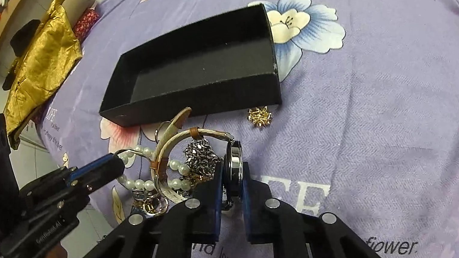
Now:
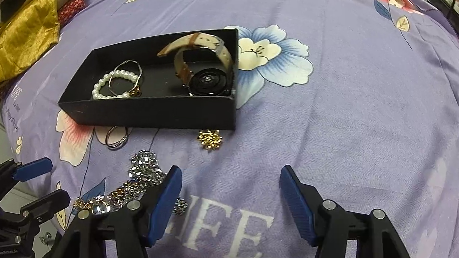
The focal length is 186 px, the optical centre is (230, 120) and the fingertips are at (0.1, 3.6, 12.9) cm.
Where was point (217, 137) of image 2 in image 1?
[266, 114]
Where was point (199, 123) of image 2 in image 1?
[245, 103]
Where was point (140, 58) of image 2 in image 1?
[171, 52]
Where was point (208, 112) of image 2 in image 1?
[253, 90]
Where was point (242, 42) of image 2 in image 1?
[269, 16]
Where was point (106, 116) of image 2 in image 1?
[150, 113]
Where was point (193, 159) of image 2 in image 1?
[246, 139]
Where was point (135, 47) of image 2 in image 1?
[163, 41]
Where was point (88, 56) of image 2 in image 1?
[118, 61]
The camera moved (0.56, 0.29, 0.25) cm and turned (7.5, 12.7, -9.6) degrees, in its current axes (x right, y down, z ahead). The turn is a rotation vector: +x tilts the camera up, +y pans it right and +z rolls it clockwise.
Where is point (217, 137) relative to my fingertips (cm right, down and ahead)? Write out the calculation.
Same point in image 1: (266, 114)
Lens distortion: small
With the camera's turn undone = (266, 114) rotated by (-7.5, -12.7, 9.6) degrees = (223, 141)
Shift in x = 223 − 217 = 6 px, too small to triangulate
Estimated depth ≈ 15.1 cm
Right of the camera = (x − centre x) × depth / focal length = (217 − 230) × 15.1 / 186 = -1.1 cm
Down from the camera = (y − centre y) × depth / focal length = (137 − 120) × 15.1 / 186 = 1.4 cm
From the fingertips = (right, down, depth) − fingertips = (-1.1, 1.4, 15.1) − (0.1, 3.6, 12.9) = (-1.2, -2.2, 2.2) cm
Between the fingers? no
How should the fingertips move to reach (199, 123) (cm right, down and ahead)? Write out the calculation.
Same point in image 1: (245, 103)
Lens distortion: small
With the camera's turn undone = (245, 103) rotated by (-7.5, -12.7, 9.6) degrees = (204, 127)
Shift in x = 204 − 199 = 5 px, too small to triangulate
Estimated depth ≈ 15.2 cm
Right of the camera = (x − centre x) × depth / focal length = (199 − 230) × 15.2 / 186 = -2.5 cm
Down from the camera = (y − centre y) × depth / focal length = (123 − 120) × 15.2 / 186 = 0.2 cm
From the fingertips = (right, down, depth) − fingertips = (-2.5, 0.2, 15.2) − (0.1, 3.6, 12.9) = (-2.6, -3.4, 2.3) cm
Between the fingers? no
